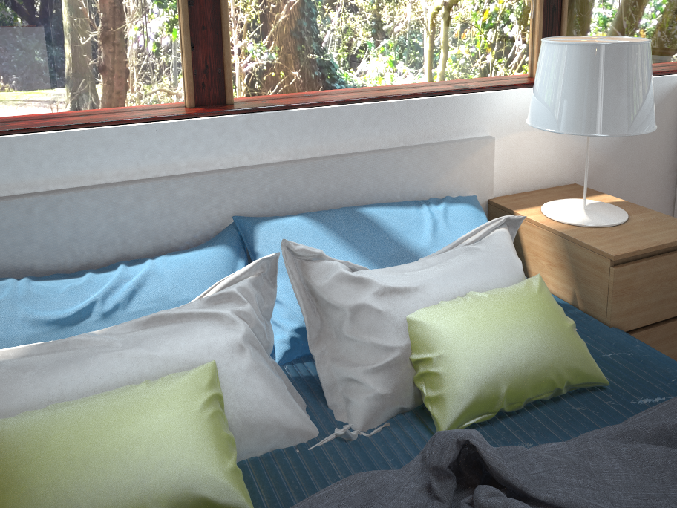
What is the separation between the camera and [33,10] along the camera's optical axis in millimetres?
1721

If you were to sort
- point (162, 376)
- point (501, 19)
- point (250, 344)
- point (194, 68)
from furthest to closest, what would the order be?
point (501, 19)
point (194, 68)
point (250, 344)
point (162, 376)

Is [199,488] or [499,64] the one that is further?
[499,64]

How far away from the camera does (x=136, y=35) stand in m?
1.85

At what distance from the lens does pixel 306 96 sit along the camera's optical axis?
213 centimetres

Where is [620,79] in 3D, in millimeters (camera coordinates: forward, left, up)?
(1852, -842, 512)

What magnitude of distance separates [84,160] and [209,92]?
0.43m

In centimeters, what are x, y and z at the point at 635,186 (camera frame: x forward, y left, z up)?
(271, -126, 28)

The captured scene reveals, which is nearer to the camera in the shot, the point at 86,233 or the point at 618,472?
the point at 618,472

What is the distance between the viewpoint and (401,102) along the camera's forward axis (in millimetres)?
2123

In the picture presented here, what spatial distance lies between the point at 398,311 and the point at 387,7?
3.64 ft

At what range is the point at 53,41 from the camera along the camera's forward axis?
177 cm

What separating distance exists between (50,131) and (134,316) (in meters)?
0.56

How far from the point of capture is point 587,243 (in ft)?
6.38

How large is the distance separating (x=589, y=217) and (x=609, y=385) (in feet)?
2.12

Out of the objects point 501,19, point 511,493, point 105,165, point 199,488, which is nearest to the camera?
point 511,493

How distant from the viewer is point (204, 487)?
126 centimetres

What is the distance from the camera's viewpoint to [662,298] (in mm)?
1997

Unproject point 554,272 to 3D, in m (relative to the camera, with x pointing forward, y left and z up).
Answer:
(2.11, -0.69, -0.06)

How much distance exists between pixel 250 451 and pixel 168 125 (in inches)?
36.2

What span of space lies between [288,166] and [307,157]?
0.09 m

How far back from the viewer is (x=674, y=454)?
1.20 metres

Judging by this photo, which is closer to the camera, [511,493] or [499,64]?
[511,493]
